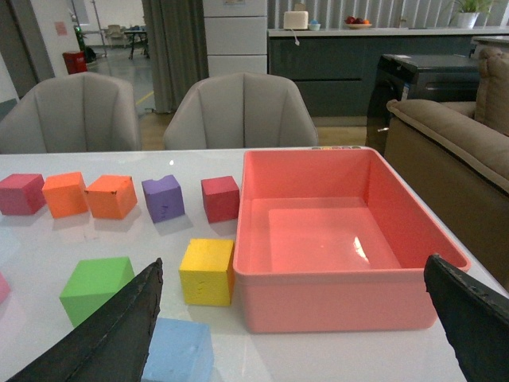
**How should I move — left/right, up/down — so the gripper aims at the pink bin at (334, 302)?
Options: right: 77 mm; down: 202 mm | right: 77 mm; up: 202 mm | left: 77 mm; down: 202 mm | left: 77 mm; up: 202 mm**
right: 77 mm; down: 202 mm

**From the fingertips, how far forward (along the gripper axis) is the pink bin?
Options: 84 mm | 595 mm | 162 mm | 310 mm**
162 mm

